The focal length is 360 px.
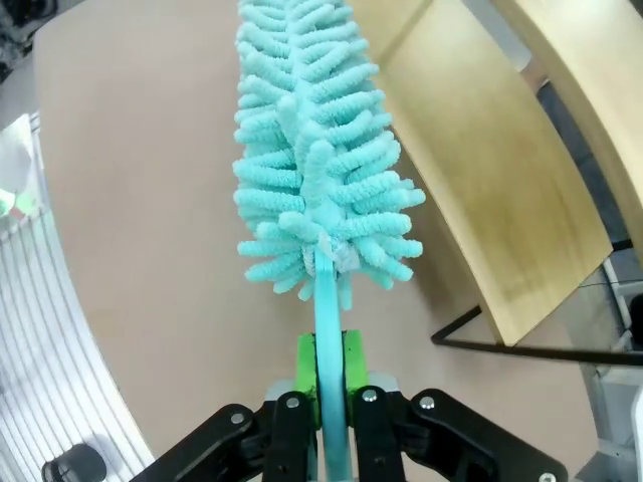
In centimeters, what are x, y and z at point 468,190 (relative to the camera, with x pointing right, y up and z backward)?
(13.1, 5.1, -30.4)

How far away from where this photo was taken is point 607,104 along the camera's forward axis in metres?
0.121

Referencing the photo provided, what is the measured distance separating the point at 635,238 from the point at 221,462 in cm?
19.1

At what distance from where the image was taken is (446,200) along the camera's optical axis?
299 mm

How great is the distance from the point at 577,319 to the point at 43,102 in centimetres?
203.8

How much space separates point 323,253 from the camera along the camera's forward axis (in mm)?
138

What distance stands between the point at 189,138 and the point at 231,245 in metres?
0.160

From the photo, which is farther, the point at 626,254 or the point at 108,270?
the point at 626,254

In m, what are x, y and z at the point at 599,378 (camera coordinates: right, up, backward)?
(1.426, -0.673, -1.388)

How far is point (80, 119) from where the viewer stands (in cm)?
43.4

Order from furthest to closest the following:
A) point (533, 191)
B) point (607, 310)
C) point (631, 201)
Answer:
point (607, 310) → point (533, 191) → point (631, 201)

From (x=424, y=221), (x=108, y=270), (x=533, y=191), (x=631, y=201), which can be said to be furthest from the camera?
(x=424, y=221)

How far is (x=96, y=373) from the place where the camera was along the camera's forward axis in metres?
0.503

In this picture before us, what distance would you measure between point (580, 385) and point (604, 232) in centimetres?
29.6

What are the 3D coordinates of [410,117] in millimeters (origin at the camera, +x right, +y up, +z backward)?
(80, 118, -310)

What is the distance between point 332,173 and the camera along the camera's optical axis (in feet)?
0.443

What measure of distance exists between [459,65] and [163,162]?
380 millimetres

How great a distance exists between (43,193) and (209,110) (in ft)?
1.296

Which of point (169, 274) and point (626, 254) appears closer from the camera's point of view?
point (169, 274)

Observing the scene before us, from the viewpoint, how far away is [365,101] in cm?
13.9

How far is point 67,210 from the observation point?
1.340 feet

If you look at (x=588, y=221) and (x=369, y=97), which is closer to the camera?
(x=369, y=97)

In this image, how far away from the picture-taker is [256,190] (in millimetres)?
143
